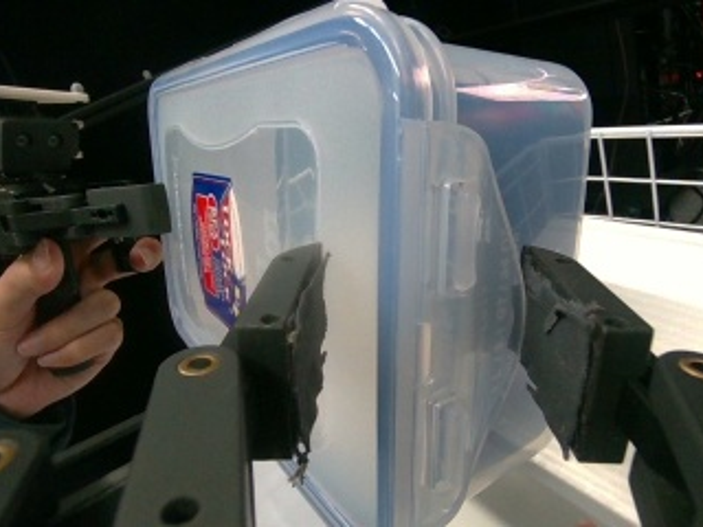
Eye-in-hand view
Operator: So how far away from us is pixel [565, 466] in this picture?
1. 3.7cm 2. 7.9cm 3. 16.5cm 4. 34.6cm
Robot: 4
Operator: Please determine whether pixel [359, 115] is closer to the camera than pixel [209, 233].
1. No 2. Yes
Robot: 2
Operator: Pixel [433, 157] or pixel [578, 130]: which one is farther away from the camera?
1. pixel [433, 157] 2. pixel [578, 130]
Robot: 2
Operator: Any idea how far pixel [578, 130] is from pixel [433, 157]?
1. 7.3cm 2. 12.4cm 3. 21.1cm 4. 4.3cm
Robot: 1
Operator: I want to know how far pixel [293, 242] is from the camera.
1. 27.1cm 2. 13.9cm
Robot: 2
Operator: Would pixel [405, 117] be more than 20cm from the camera in this shot?
1. Yes 2. No
Robot: 2
